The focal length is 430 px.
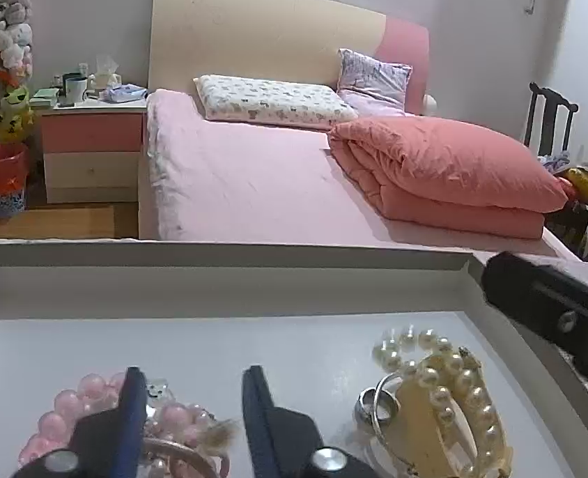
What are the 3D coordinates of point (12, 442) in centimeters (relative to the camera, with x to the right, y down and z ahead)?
(-11.0, 8.2, 13.0)

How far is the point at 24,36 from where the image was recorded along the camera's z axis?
142.9 cm

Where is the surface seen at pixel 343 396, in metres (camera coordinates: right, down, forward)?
(0.027, 0.076, 0.201)

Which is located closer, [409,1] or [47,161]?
[47,161]

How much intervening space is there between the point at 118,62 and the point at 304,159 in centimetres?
107.1

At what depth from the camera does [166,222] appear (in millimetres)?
944

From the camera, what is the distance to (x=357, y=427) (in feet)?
0.609

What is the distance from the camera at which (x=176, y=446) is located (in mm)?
135

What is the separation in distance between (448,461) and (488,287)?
76mm

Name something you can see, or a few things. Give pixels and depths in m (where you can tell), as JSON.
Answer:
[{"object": "shallow white tray", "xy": [232, 282], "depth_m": 0.239}, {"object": "nightstand", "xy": [93, 143], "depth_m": 1.604}, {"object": "pink bed", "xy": [253, 184], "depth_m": 1.167}, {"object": "silver ring", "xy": [378, 411]}, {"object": "pearl hair clip", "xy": [455, 401], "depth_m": 0.176}]

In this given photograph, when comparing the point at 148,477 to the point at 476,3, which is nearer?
the point at 148,477

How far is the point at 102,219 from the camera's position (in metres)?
1.658

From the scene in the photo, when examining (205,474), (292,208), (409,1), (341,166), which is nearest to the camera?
(205,474)

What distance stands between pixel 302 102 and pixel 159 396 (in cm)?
168.5

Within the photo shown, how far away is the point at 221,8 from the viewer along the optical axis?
69.39 inches

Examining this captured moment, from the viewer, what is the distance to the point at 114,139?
1628 millimetres

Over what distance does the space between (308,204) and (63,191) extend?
3.834 feet

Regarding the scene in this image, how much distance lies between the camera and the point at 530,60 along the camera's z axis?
2505 mm
